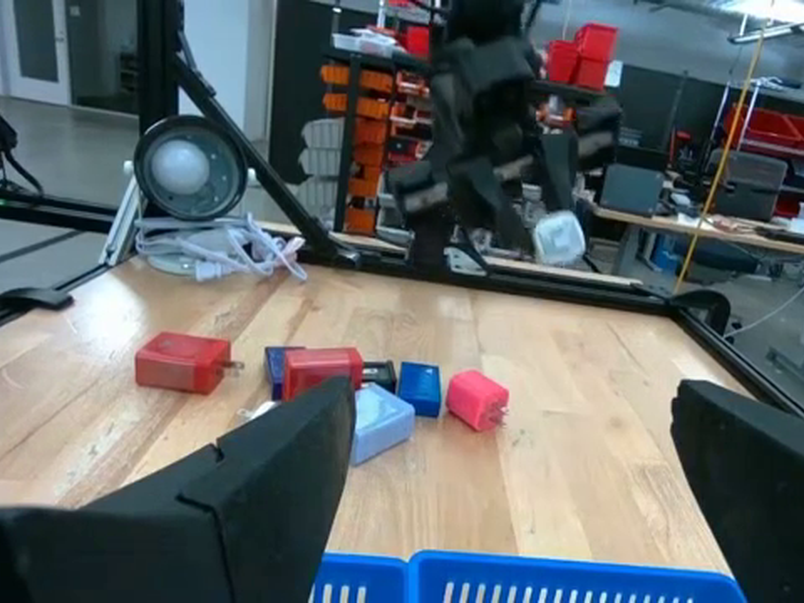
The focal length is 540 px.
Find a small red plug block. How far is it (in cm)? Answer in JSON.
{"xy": [476, 401], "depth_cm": 42.4}
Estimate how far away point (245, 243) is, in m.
0.668
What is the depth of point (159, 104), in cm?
65.7
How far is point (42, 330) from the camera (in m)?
0.461
